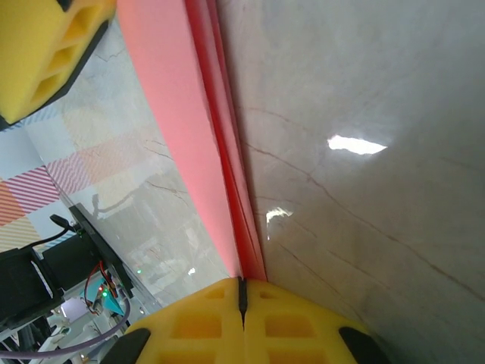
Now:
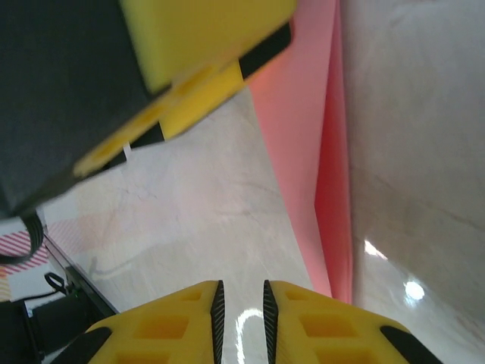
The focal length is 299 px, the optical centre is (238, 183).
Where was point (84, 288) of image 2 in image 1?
[86, 229]
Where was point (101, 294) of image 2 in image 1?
[101, 235]
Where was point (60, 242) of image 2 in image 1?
[59, 183]
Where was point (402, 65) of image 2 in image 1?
out of view
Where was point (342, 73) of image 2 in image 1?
out of view
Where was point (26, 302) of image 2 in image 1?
[34, 247]
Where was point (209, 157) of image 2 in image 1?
[120, 114]
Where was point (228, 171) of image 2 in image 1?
[142, 135]
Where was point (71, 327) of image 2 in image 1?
[81, 266]
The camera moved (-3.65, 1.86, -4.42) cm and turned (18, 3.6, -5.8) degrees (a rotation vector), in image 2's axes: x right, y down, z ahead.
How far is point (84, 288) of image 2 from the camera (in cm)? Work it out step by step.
Same point in image 1: (86, 229)
Lens distortion: small
Without the rotation = (86, 229) rotated by (-18, -3.6, 5.8) degrees = (35, 318)
Disparity in x = 35 − 84 = -49 px
Pixels from centre = 35 − 238 = -203 px
Depth = (focal length × move right − pixels from centre × move ahead) / disparity = (299 × (-3.65) − (-203) × (-4.42)) / (-49) = (-1091.35 − 897.26) / (-49) = -1988.61 / (-49) = 40.6 cm
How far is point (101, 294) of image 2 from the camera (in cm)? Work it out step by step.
Same point in image 1: (101, 235)
Lens distortion: small
Without the rotation = (101, 235) rotated by (-18, -3.6, 5.8) degrees = (51, 327)
Disparity in x = 51 − 101 = -50 px
Pixels from centre = 51 − 238 = -187 px
Depth = (focal length × move right − pixels from centre × move ahead) / disparity = (299 × (-3.65) − (-187) × (-4.42)) / (-50) = (-1091.35 − 826.54) / (-50) = -1917.89 / (-50) = 38.4 cm
